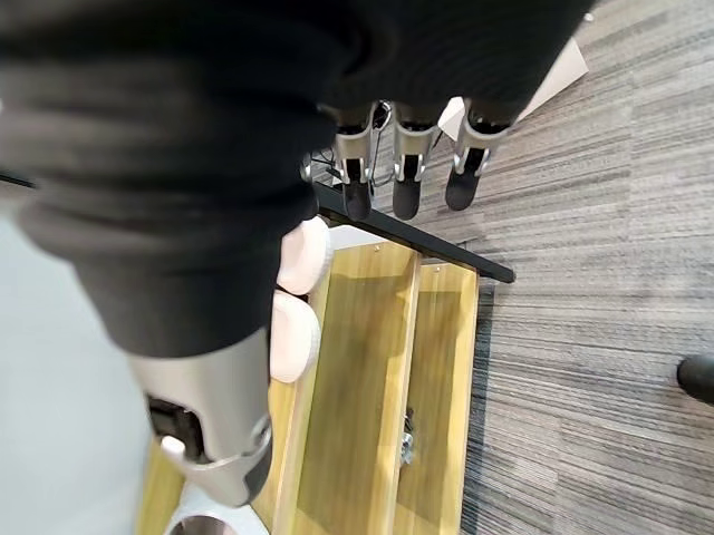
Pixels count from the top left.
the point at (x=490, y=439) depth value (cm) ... 65
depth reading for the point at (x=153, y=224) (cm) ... 4
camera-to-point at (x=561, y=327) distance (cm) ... 59
